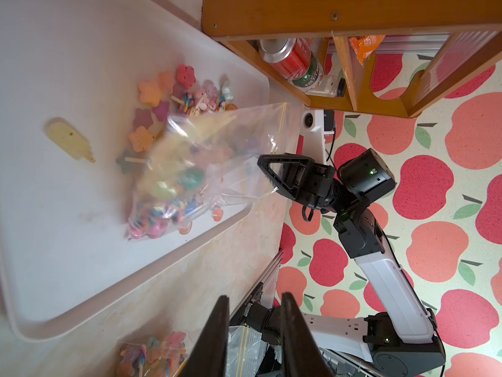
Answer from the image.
(1) left/right distance from the fingertips to the red can at column 287, row 52
Tell me briefly.
Solution: 5.3 cm to the right.
(2) Is the white tray at column 51, row 59 inside 9 cm of the manipulator's finger tips?
Solution: no
(3) Tell me how far into the scene the red can at column 287, row 52 sits, measured from the camera. Tell me briefly.
Solution: Depth: 30.7 cm.
(4) In the gripper frame, where vertically is the red can at column 287, row 52 compared with the gripper's line of pointing? Answer in a sentence.
Solution: It's 11.0 cm up.
